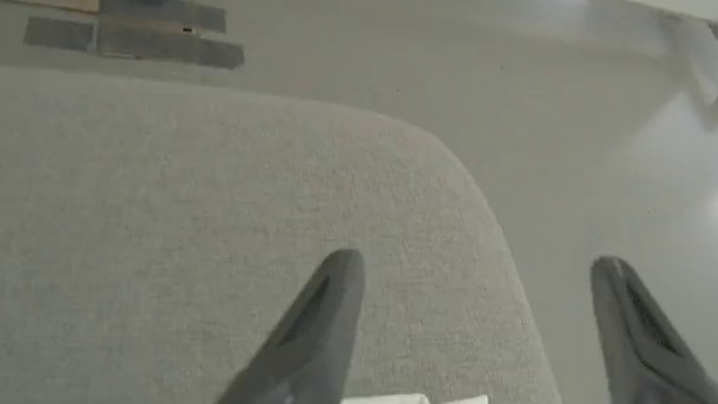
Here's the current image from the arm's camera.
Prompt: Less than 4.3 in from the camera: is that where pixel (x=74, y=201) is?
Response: Nope.

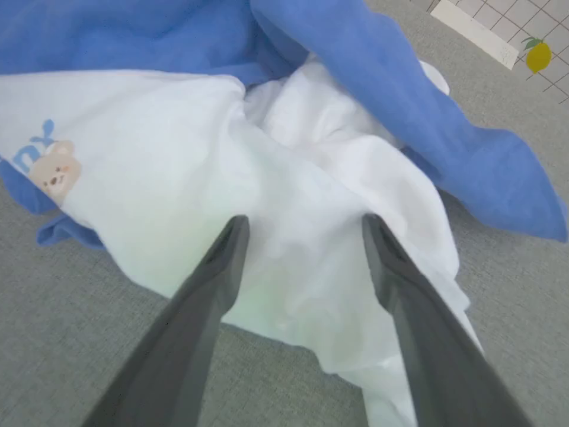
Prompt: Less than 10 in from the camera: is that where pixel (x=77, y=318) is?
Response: Yep.

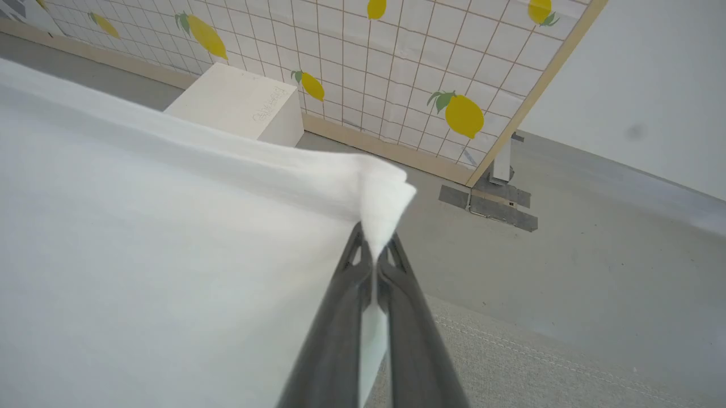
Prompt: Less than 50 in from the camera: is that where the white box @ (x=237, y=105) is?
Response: Yep.

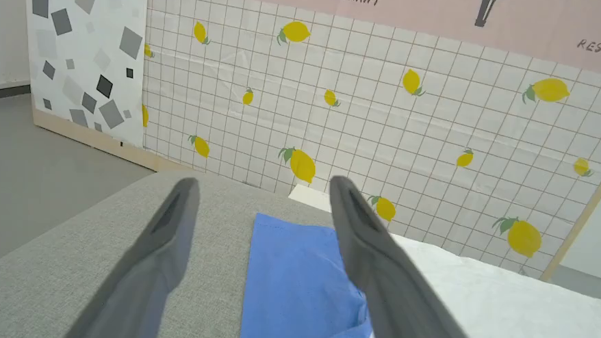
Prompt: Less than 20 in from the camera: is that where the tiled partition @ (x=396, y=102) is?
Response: Nope.

